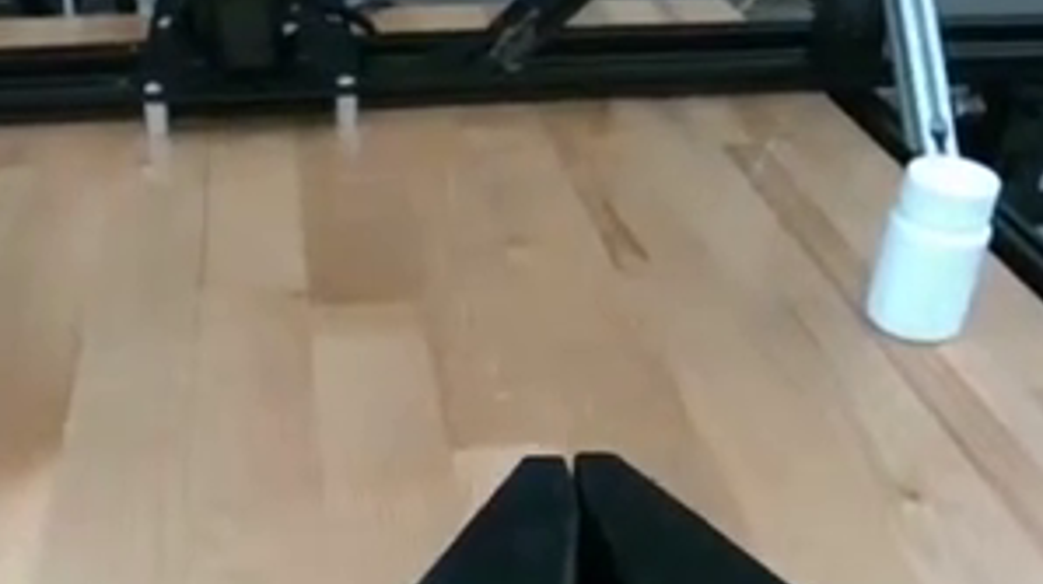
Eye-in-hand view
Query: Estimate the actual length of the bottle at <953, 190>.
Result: approximately 7.8 centimetres
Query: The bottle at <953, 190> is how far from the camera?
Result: approximately 44.4 centimetres
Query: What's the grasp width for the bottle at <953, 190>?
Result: approximately 3.9 centimetres
